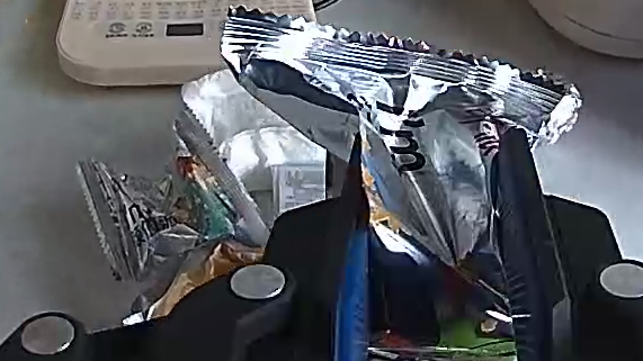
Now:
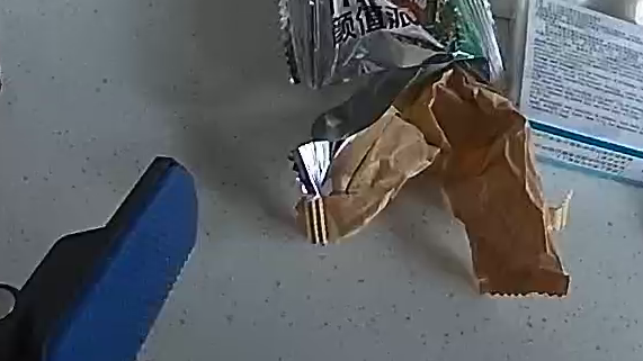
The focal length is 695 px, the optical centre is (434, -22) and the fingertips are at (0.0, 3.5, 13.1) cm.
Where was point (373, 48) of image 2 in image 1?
[158, 246]
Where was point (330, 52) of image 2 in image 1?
[136, 255]
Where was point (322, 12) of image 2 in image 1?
[124, 230]
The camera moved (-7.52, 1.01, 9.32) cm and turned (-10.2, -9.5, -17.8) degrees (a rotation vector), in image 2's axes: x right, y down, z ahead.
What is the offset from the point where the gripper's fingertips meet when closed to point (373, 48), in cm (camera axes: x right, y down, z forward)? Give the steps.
In image 1: (158, 246)
Lens distortion: too large to triangulate
Estimated depth ~ 20.3 cm
Right of the camera = (x - centre x) * depth / focal length = (373 - 434) * 20.3 / 695 = -1.8 cm
Down from the camera = (y - centre y) * depth / focal length = (48 - (-22)) * 20.3 / 695 = 2.0 cm
Offset = (right, down, depth) - fingertips = (-1.8, 2.0, 20.3) - (0.0, 3.5, 13.1) = (-1.8, -1.5, 7.2) cm
Between the fingers? no
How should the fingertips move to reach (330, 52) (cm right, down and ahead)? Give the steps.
In image 1: (136, 255)
Lens distortion: too large to triangulate
Estimated depth ~ 20.4 cm
Right of the camera = (x - centre x) * depth / focal length = (330 - 434) * 20.4 / 695 = -3.1 cm
Down from the camera = (y - centre y) * depth / focal length = (52 - (-22)) * 20.4 / 695 = 2.2 cm
Offset = (right, down, depth) - fingertips = (-3.1, 2.2, 20.4) - (0.0, 3.5, 13.1) = (-3.1, -1.3, 7.3) cm
Between the fingers? no
